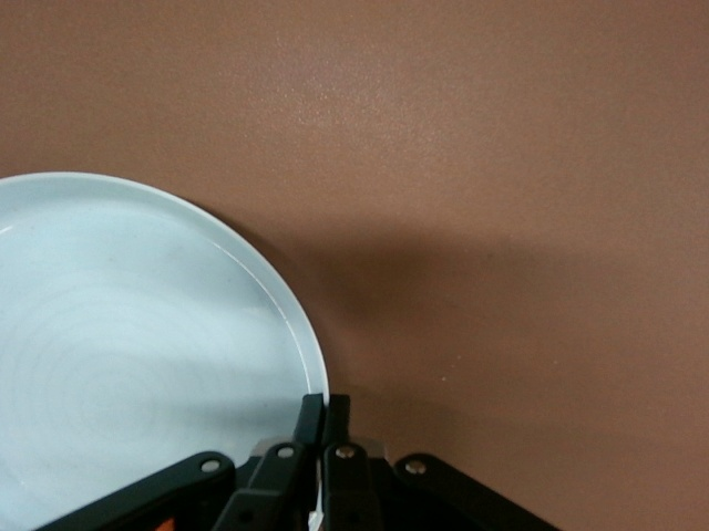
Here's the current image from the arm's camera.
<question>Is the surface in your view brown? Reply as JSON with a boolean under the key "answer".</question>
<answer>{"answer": true}</answer>
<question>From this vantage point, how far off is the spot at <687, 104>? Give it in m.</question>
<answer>About 0.145 meters</answer>
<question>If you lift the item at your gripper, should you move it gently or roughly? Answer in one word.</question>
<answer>Gently</answer>
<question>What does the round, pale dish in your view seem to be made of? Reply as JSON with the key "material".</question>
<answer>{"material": "ceramic"}</answer>
